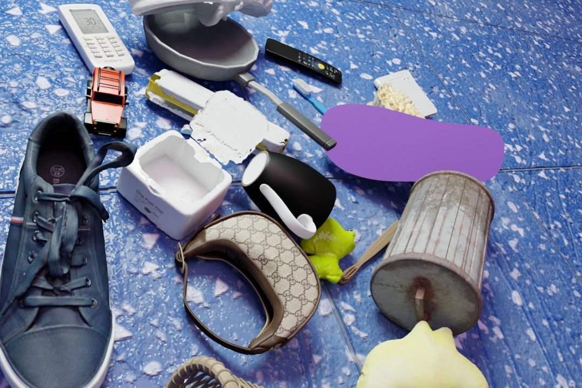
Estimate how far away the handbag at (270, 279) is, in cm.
54.9
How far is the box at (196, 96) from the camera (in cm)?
69.0
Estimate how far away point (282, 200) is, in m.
0.56
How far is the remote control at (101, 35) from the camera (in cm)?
69.9
